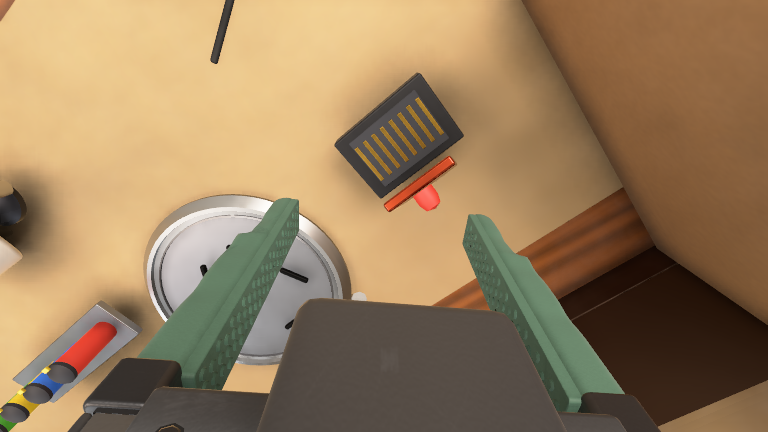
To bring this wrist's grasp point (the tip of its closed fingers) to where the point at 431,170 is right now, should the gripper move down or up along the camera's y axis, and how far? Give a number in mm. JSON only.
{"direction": "up", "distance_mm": 35}

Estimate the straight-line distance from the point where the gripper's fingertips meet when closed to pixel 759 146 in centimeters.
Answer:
20.2

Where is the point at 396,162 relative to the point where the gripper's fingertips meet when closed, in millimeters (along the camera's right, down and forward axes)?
(12, -53, 157)

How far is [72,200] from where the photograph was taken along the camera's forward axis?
0.395 m

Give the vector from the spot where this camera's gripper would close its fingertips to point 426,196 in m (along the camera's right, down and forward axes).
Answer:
(0.030, -0.016, 0.070)

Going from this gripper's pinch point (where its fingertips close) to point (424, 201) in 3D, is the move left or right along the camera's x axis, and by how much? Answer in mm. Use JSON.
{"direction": "right", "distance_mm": 29}

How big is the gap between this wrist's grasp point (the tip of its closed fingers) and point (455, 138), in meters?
0.180

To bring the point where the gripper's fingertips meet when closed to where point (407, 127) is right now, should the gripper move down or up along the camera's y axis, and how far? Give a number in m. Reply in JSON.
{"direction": "up", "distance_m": 0.083}

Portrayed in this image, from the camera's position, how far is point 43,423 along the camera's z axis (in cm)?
55.3

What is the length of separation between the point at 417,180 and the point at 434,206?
0.074 feet

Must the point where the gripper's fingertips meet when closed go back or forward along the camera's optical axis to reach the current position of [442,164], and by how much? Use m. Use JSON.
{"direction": "forward", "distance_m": 0.073}

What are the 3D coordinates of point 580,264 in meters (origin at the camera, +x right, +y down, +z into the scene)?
(0.249, 0.062, 0.440)

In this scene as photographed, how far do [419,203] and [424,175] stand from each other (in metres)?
0.020

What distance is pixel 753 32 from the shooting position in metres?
0.146

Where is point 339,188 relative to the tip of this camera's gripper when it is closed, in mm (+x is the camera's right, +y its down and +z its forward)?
(-50, -34, 221)

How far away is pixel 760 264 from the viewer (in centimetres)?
25.1

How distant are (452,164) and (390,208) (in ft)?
0.177

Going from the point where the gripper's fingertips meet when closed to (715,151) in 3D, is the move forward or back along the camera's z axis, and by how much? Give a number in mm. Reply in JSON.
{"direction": "forward", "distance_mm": 47}

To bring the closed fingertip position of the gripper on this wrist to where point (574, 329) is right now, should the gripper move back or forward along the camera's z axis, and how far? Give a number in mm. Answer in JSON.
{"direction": "back", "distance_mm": 72}

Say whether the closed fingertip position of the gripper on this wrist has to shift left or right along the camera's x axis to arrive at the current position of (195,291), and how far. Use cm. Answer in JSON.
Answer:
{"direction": "left", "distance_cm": 5.2}
